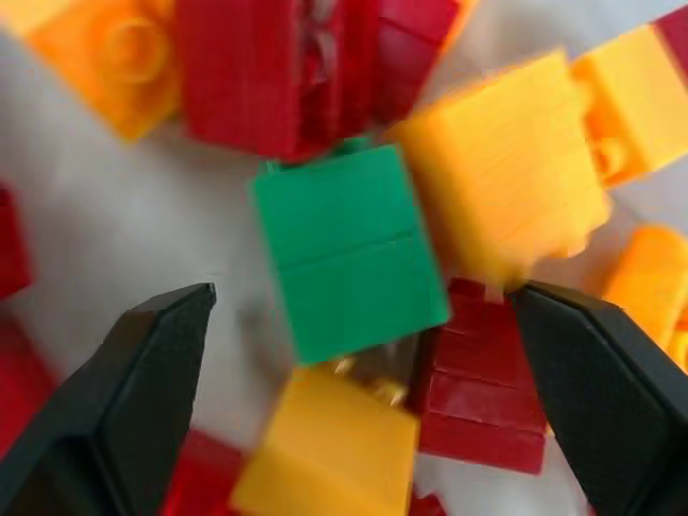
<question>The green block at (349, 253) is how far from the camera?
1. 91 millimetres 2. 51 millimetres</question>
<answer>1. 91 millimetres</answer>
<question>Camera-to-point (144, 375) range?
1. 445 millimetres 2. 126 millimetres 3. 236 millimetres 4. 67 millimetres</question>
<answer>4. 67 millimetres</answer>
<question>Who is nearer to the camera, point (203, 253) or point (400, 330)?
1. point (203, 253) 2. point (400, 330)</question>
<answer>2. point (400, 330)</answer>
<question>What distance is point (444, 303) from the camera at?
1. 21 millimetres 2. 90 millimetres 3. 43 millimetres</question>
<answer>2. 90 millimetres</answer>
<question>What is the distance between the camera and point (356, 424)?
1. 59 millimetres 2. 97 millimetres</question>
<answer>2. 97 millimetres</answer>
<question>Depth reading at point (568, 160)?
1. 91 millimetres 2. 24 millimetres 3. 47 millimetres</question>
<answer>1. 91 millimetres</answer>
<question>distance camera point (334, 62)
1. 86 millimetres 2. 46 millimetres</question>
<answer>1. 86 millimetres</answer>
